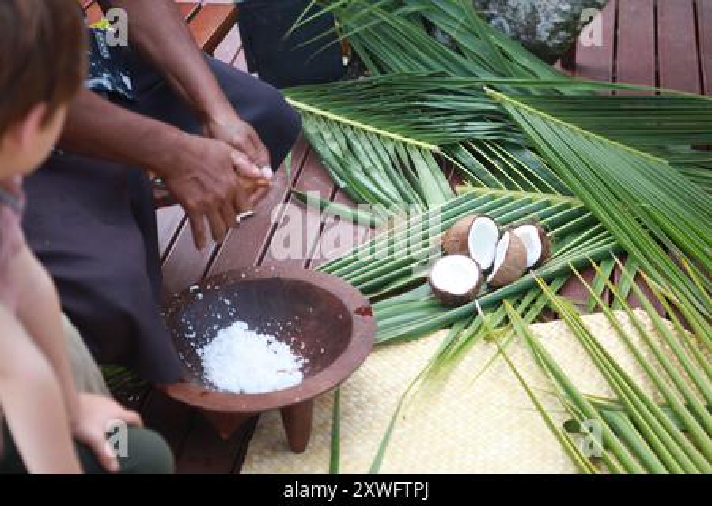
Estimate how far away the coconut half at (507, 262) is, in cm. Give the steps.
Edges: (512, 231), (493, 288)
Physical size ≈ 12.0 cm
Size in the image = √((512 - 493)² + (288 - 231)²) = 60 px
Focal length ≈ 990 px
Distance from the camera = focal length · physical size / size in the image = 990 · 12.0 / 60 = 198.0 cm
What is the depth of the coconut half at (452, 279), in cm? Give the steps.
Edges: (428, 279), (482, 279)
Physical size ≈ 10.7 cm
Size in the image = 482 - 428 = 54 px
Distance from the camera = focal length · physical size / size in the image = 990 · 10.7 / 54 = 196.2 cm
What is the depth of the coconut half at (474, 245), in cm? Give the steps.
Edges: (443, 233), (495, 256)
Physical size ≈ 11.7 cm
Size in the image = √((495 - 443)² + (256 - 233)²) = 57 px
Distance from the camera = focal length · physical size / size in the image = 990 · 11.7 / 57 = 203.2 cm
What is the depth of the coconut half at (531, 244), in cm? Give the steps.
Edges: (524, 223), (540, 264)
Physical size ≈ 9.2 cm
Size in the image = √((540 - 524)² + (264 - 223)²) = 44 px
Distance from the camera = focal length · physical size / size in the image = 990 · 9.2 / 44 = 207.0 cm
